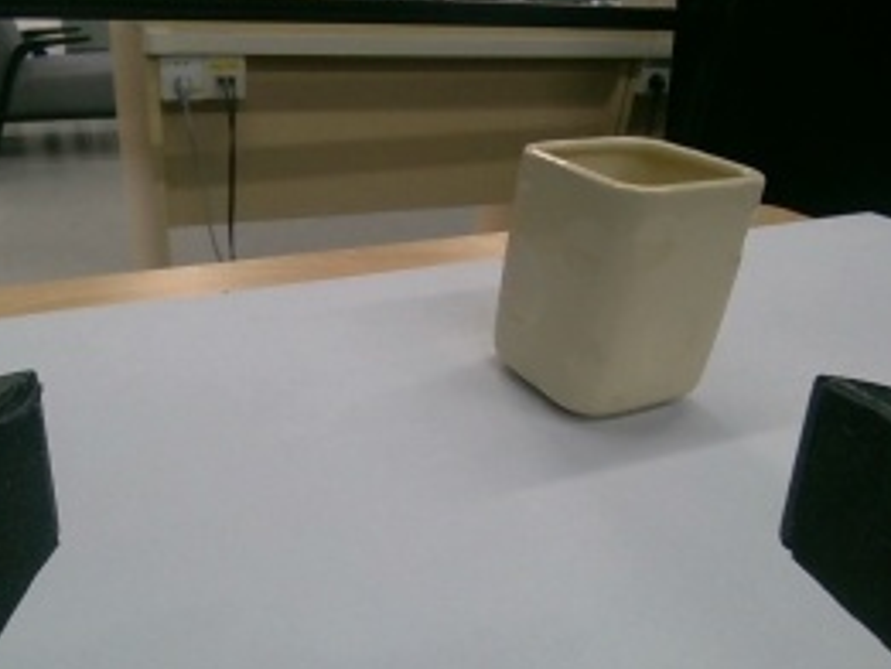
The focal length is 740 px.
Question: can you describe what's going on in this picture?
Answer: a cream, squarish cup with rounded corners stands on a white sheet covering a wooden table, with dark gripper fingers showing at the left and right edges. behind it there's a wooden panel with wall sockets and cables, plus part of a grey seat off to the left.

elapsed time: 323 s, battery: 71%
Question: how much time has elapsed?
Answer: 323 s

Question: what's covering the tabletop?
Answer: a plain white sheet

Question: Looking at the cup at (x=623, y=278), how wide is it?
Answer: 3.8 inches.

